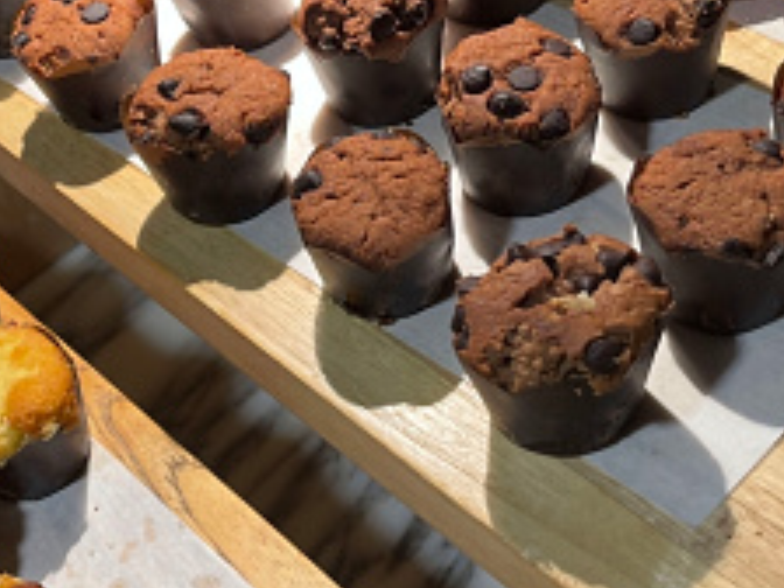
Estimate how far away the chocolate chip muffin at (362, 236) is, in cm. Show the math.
Edges: (377, 130), (377, 321)
True size ≈ 6.7 cm
Apparent size = 321 - 130 = 191 px
Focal length ≈ 1130 px
Depth = focal length · true size / apparent size = 1130 · 6.7 / 191 = 39.6 cm
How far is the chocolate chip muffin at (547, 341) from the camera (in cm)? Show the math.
Edges: (567, 226), (565, 456)
True size ≈ 7.0 cm
Apparent size = √((567 - 565)² + (456 - 226)²) = 230 px
Depth = focal length · true size / apparent size = 1130 · 7.0 / 230 = 34.4 cm
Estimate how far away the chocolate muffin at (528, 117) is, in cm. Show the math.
Edges: (520, 18), (519, 216)
True size ≈ 7.1 cm
Apparent size = √((520 - 519)² + (216 - 18)²) = 198 px
Depth = focal length · true size / apparent size = 1130 · 7.1 / 198 = 40.5 cm
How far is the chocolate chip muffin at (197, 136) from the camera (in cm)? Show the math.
Edges: (207, 48), (207, 226)
True size ≈ 6.9 cm
Apparent size = 226 - 48 = 178 px
Depth = focal length · true size / apparent size = 1130 · 6.9 / 178 = 43.8 cm
